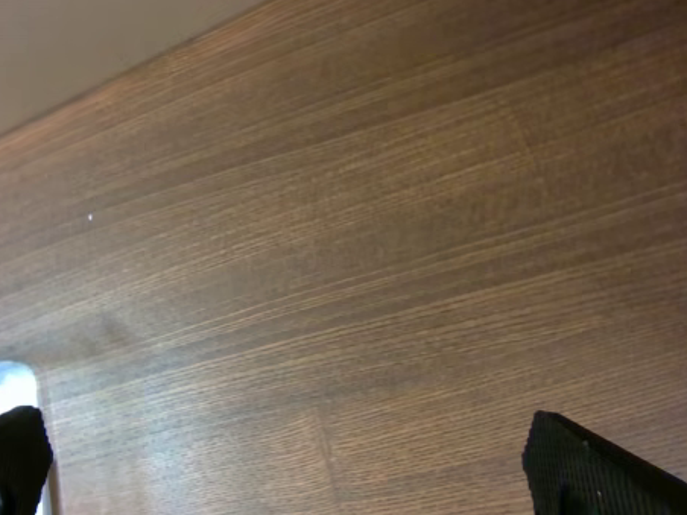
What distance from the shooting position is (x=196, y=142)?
354 millimetres

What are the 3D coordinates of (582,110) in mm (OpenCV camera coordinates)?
(142, -89, 311)

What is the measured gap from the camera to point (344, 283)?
31.6 centimetres

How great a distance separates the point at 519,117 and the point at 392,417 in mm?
198

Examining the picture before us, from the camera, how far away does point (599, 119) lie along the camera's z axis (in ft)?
1.012

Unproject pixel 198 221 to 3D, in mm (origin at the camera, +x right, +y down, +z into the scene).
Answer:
(-103, -26, 342)

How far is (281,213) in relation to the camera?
332 millimetres

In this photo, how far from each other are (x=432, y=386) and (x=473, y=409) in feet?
0.082

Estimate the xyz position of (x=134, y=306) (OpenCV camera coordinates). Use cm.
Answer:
(-14.9, 3.5, 33.8)

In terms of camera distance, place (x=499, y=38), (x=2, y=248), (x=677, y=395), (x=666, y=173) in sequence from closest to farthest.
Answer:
(x=677, y=395) < (x=666, y=173) < (x=499, y=38) < (x=2, y=248)

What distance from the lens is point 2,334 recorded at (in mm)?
353

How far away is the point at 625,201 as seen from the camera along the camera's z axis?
11.70 inches

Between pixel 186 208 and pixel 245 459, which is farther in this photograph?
pixel 186 208

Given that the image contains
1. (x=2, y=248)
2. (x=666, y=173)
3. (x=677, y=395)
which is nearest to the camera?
(x=677, y=395)

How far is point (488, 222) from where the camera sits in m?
0.308

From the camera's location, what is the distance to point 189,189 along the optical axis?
0.348 metres

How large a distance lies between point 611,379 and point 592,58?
190 mm

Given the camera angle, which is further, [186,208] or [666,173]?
[186,208]

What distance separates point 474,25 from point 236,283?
23.3cm

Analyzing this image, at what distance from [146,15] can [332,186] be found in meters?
0.182

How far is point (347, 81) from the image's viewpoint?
34.2 centimetres

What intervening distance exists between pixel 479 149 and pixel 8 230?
363 mm
